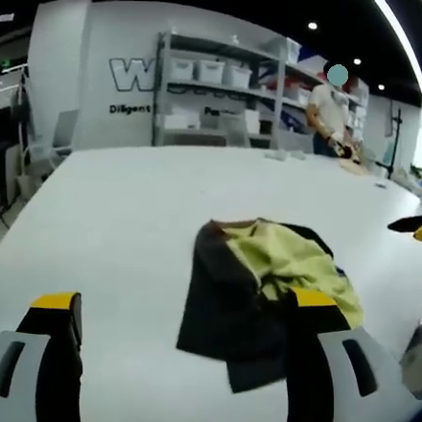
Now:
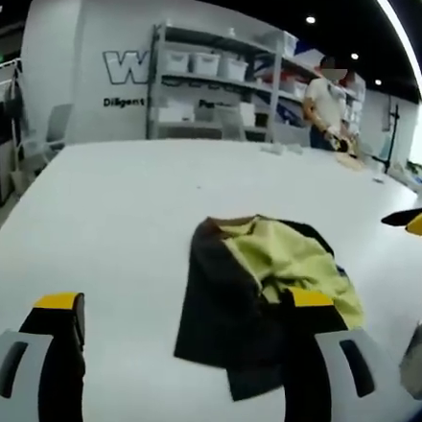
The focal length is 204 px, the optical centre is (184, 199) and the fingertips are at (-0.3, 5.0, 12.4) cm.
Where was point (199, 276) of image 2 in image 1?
[203, 275]
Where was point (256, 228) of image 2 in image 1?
[257, 230]
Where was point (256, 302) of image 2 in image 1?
[255, 297]
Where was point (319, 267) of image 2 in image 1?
[318, 266]
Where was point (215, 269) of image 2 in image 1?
[218, 268]
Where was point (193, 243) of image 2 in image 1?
[196, 243]
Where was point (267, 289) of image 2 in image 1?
[266, 286]
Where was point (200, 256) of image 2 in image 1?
[204, 256]
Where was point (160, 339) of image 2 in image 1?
[163, 333]
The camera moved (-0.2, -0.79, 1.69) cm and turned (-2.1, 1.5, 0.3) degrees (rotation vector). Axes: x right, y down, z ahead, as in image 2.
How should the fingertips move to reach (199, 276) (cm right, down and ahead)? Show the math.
In image 1: (203, 275)
Lens distortion: small
With the camera's turn undone = (203, 275) rotated by (2.1, -1.5, -0.3) degrees = (198, 266)
Shift in y = 266 - 276 = -10 px
Pixels from centre = 266 - 199 = 67 px
Depth = (focal length * move down - pixels from centre * move ahead) / shift = (204 * (-0.79) - 67 * 1.69) / (-10) = (-161.16 - 113.23) / (-10) = -274.39 / (-10) = 27.4 cm
Right of the camera: about 2.1 cm
Down from the camera: about 10.7 cm
Offset = (right, down, depth) - fingertips = (2.1, 10.7, 27.4) - (-0.3, 5.0, 12.4) = (2.4, 5.7, 15.0) cm
Would closing now pinch that exact spot? no
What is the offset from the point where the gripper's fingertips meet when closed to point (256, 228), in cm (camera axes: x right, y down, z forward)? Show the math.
In image 1: (257, 230)
Lens distortion: small
With the camera's turn undone = (257, 230) rotated by (2.1, -1.5, -0.3) degrees = (251, 222)
Shift in y = 222 - 228 = -6 px, too small to triangulate
Estimated depth: about 33.3 cm
Right of the camera: about 12.3 cm
Down from the camera: about 4.9 cm
Offset = (right, down, depth) - fingertips = (12.3, 4.9, 33.3) - (-0.3, 5.0, 12.4) = (12.6, -0.1, 20.9) cm
Would closing now pinch that exact spot? no
